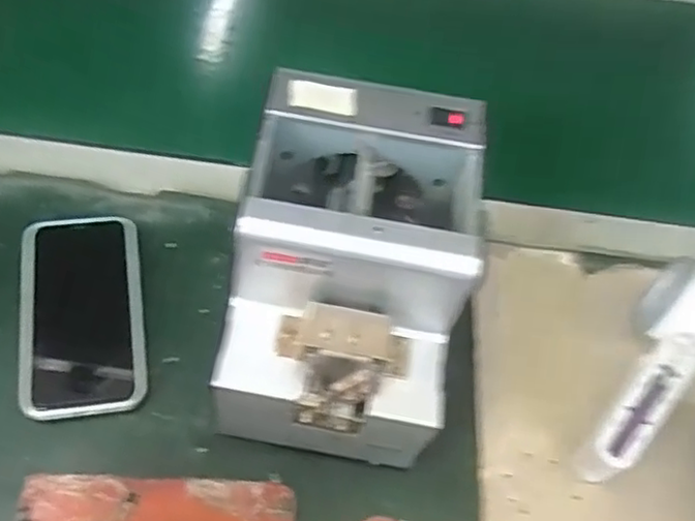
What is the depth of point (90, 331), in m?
0.47
